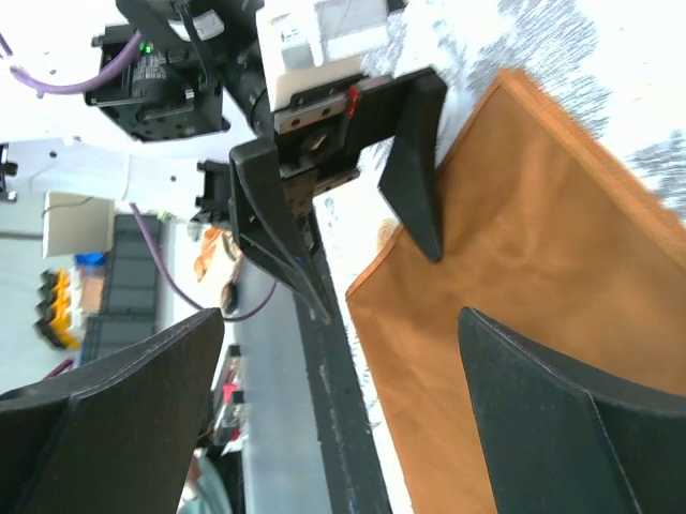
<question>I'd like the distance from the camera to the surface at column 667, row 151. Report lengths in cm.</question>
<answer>17.2 centimeters.</answer>
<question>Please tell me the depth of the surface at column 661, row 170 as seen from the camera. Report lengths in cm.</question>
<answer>17.3 centimeters.</answer>
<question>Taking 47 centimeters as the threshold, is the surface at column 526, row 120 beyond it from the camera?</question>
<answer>No.</answer>
